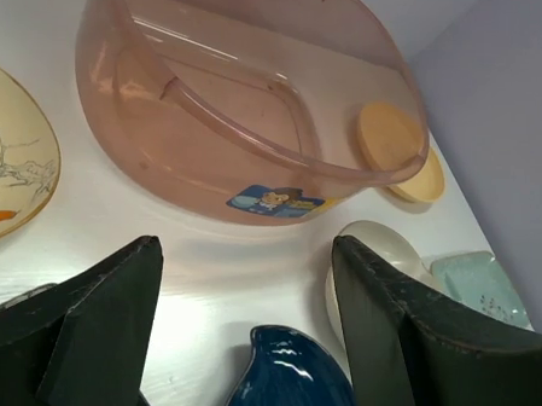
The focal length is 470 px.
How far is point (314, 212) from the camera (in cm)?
52.5
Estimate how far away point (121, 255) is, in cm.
12.4
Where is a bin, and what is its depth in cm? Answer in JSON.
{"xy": [235, 76], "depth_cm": 66.1}
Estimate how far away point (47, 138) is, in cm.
41.7
